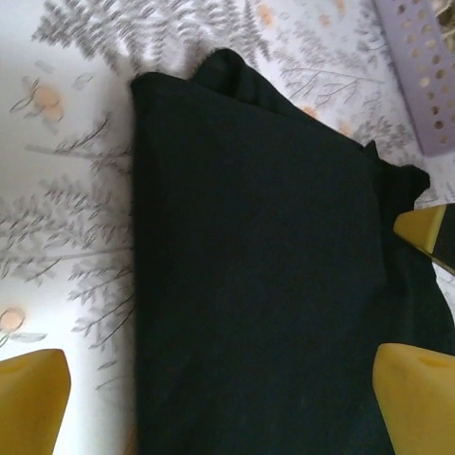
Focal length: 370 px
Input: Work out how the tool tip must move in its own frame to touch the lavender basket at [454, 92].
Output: It's 8.6 in right, 1.5 in up and 11.5 in forward.
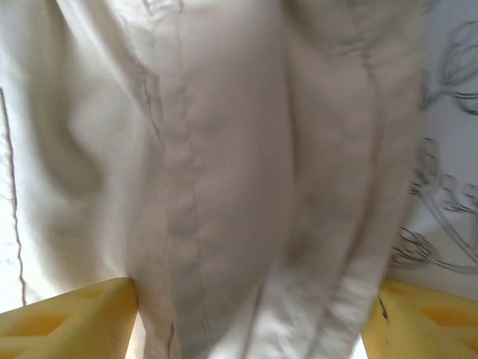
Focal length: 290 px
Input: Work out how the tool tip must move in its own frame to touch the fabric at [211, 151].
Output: It's 0.4 in left, 1.7 in up and 0.4 in forward.
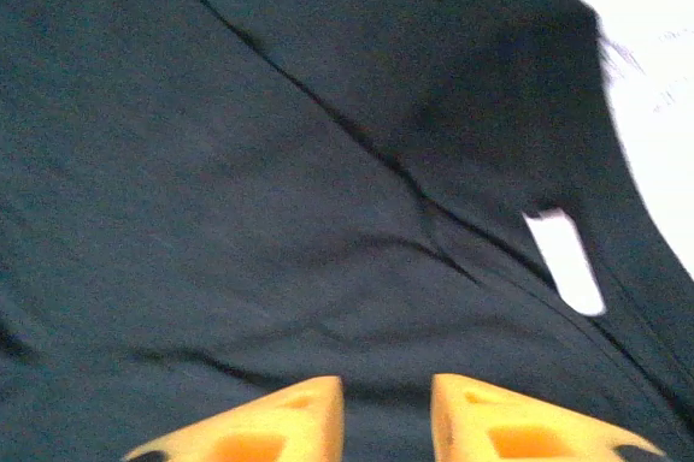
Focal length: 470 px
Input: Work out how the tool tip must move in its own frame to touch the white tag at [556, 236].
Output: It's 2.3 in right, 0.0 in up and 2.7 in forward.
